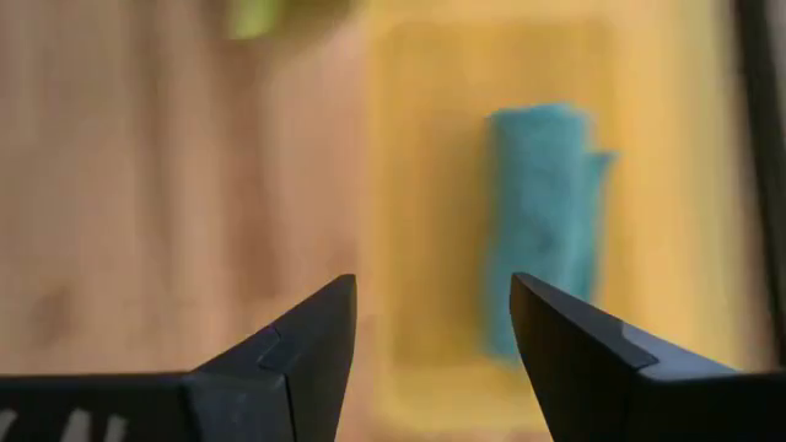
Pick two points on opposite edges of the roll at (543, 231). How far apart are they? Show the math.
Real size ≈ 6.8 cm
Edge pixels: (495, 230), (598, 234)
Size in the image = √((598 − 495)² + (234 − 230)²) = 103 px
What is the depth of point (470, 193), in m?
0.27
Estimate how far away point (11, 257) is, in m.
0.26
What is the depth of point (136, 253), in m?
0.26
